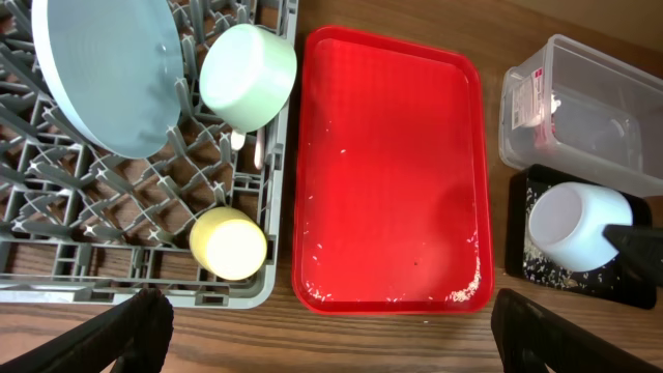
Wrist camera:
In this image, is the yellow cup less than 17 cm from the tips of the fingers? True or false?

False.

